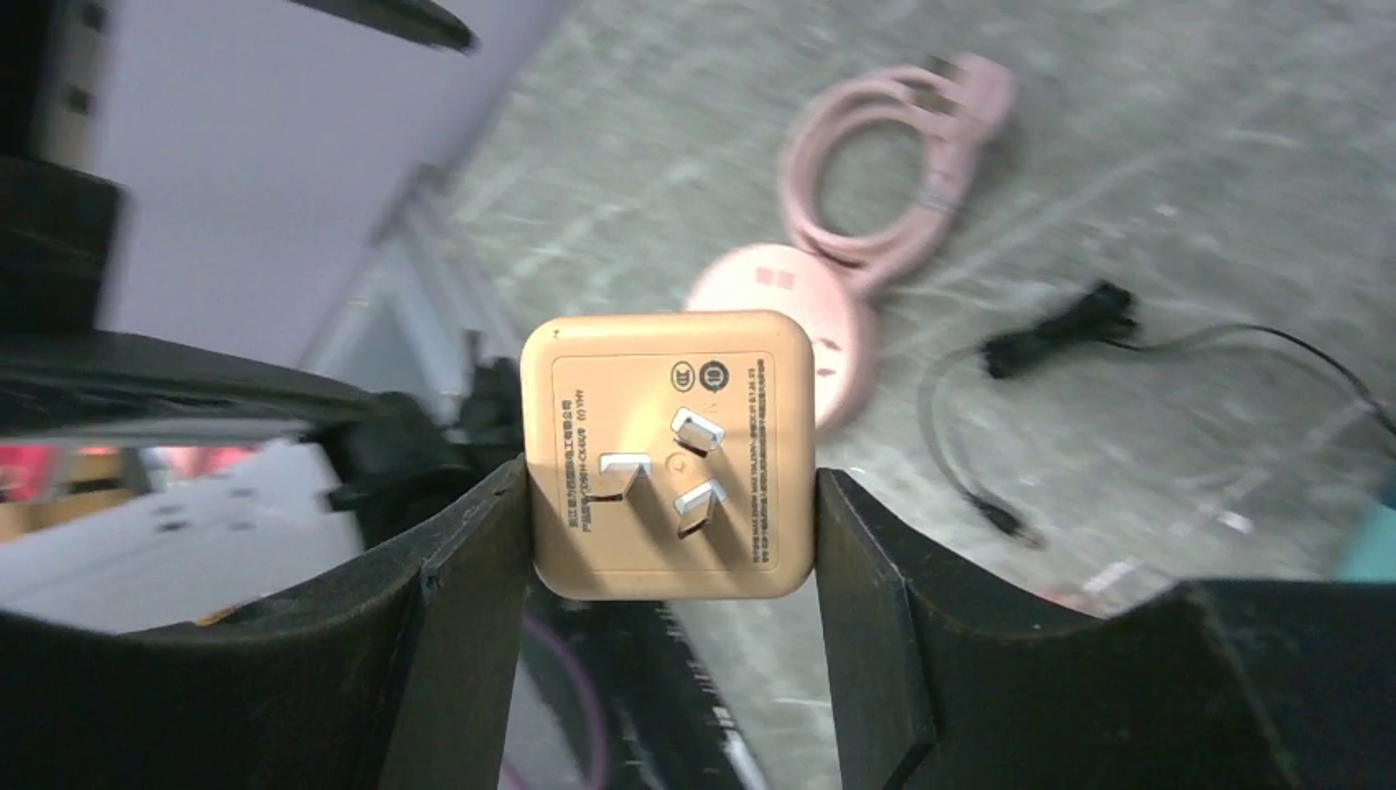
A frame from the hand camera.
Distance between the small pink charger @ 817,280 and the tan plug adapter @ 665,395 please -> 9.0 in
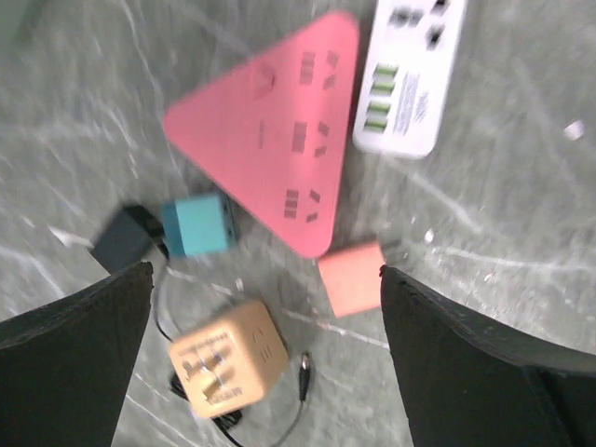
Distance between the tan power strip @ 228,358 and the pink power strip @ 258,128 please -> 5.7 in
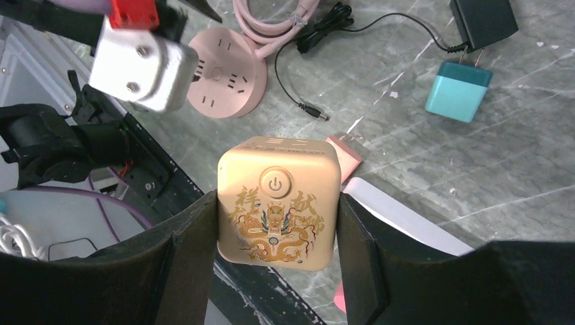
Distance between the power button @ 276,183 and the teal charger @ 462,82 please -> 8.1 in
